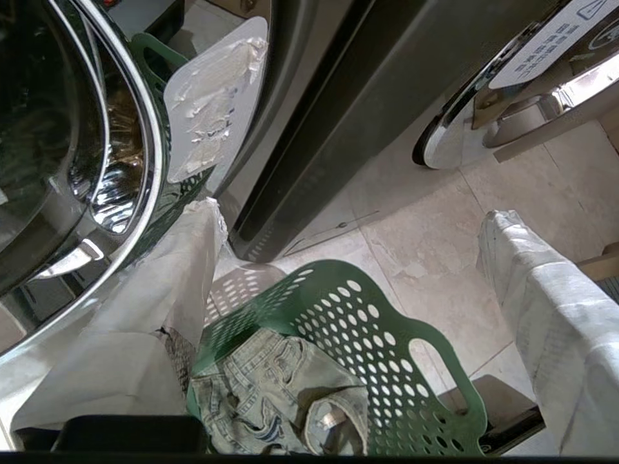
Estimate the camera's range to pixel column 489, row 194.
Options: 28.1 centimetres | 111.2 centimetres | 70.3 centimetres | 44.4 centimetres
111.2 centimetres

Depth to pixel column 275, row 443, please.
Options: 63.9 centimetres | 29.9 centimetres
63.9 centimetres

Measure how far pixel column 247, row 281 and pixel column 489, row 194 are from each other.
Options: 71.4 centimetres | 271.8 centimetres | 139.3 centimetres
71.4 centimetres

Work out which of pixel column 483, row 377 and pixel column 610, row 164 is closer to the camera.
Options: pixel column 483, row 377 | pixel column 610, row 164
pixel column 483, row 377

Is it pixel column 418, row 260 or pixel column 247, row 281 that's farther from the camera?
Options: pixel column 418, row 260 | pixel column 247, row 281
pixel column 418, row 260

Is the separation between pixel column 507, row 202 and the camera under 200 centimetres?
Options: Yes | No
Yes

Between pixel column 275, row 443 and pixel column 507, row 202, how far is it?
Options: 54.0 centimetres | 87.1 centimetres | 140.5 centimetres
87.1 centimetres

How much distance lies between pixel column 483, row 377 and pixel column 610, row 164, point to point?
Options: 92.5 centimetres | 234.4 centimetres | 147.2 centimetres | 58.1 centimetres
92.5 centimetres

